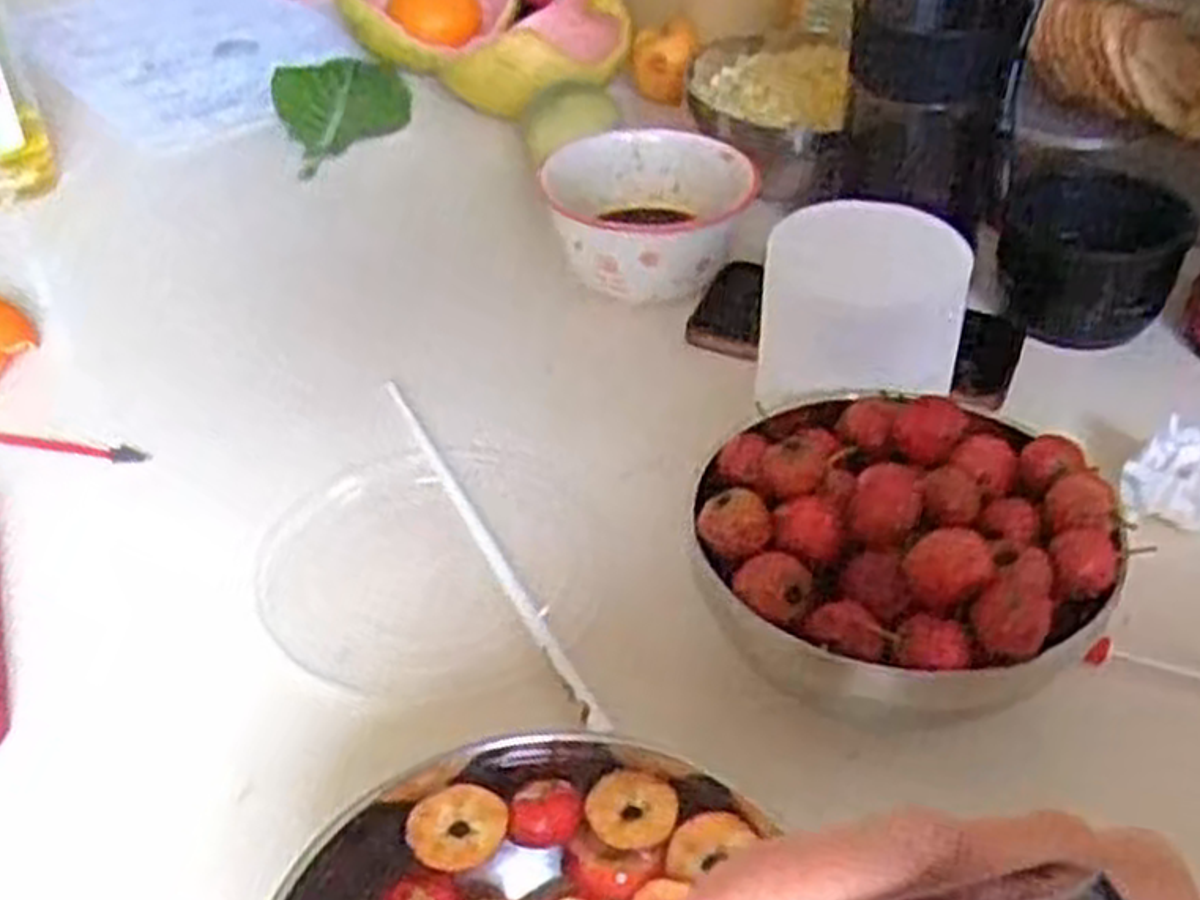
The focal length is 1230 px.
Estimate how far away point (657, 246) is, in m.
0.64
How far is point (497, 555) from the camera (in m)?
0.52
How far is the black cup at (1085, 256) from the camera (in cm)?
65.2
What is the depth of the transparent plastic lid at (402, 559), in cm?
51.8
